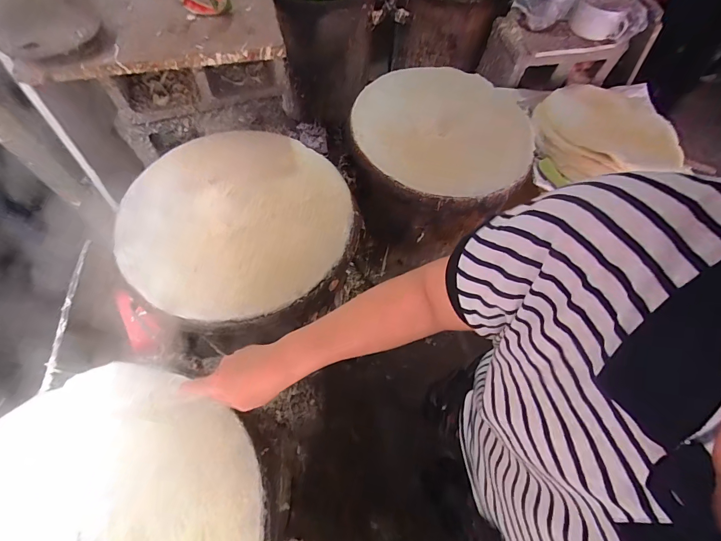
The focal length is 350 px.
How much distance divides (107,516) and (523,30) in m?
1.358

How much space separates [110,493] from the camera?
16.32 inches

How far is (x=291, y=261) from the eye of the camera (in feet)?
1.831

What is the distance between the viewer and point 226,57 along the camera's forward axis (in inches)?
23.92

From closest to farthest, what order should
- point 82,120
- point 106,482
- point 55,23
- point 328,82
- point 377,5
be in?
1. point 106,482
2. point 55,23
3. point 82,120
4. point 377,5
5. point 328,82

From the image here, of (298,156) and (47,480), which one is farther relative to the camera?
(298,156)

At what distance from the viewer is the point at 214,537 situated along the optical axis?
1.334 feet

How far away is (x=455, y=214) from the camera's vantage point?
685mm

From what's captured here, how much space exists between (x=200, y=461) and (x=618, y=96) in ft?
4.445

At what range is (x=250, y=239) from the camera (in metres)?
0.563

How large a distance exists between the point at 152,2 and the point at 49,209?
81.2cm

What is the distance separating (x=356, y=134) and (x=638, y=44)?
3.136ft

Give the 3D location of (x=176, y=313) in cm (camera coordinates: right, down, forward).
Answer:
(-26.6, 6.1, 51.7)

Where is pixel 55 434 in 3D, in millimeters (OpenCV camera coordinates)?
(-380, 204, 454)

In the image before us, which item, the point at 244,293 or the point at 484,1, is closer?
the point at 244,293

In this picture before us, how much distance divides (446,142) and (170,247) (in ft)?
1.752

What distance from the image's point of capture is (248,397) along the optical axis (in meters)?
0.403

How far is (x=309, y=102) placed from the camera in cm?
131.6

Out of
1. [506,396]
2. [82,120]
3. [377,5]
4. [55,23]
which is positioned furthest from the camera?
[377,5]

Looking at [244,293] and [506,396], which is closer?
[506,396]

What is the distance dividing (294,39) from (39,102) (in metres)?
0.748

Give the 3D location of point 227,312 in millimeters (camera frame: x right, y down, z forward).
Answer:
(-194, 60, 522)

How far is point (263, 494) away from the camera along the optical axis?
1.415ft
